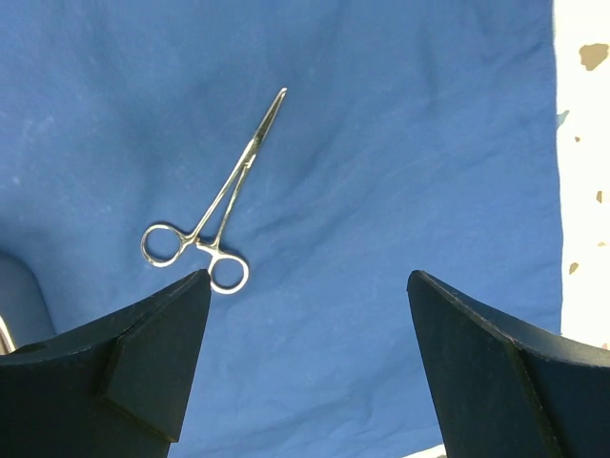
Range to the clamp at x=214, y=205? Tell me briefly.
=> The estimated depth of the clamp at x=214, y=205 from the camera is 213 millimeters.
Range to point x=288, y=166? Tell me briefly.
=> The estimated depth of point x=288, y=166 from the camera is 208 millimeters.
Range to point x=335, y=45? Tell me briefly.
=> The estimated depth of point x=335, y=45 from the camera is 180 millimeters.
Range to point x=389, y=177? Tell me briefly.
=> The estimated depth of point x=389, y=177 from the camera is 219 millimeters.
